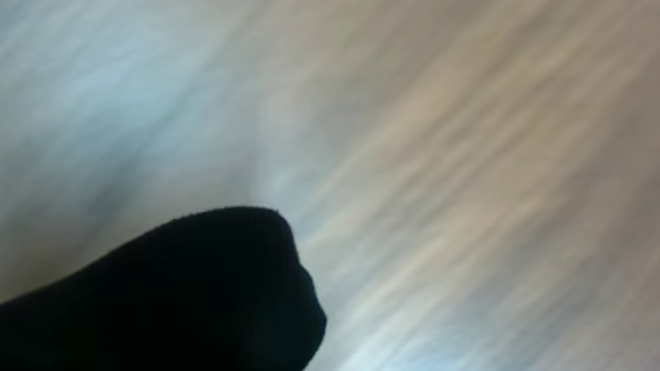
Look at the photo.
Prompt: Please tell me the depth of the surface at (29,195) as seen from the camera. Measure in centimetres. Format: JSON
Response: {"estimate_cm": 14.2}

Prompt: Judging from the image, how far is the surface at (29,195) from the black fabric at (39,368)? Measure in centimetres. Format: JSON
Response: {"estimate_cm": 4.7}

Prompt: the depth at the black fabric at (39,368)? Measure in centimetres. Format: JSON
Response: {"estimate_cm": 14.5}

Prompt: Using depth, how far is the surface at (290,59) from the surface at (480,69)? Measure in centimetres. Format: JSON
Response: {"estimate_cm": 6.0}

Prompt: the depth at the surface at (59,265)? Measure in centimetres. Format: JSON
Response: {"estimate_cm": 14.4}

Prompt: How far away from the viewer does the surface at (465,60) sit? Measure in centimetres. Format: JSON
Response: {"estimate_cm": 18.2}

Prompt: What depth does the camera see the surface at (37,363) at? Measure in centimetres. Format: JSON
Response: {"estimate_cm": 14.4}

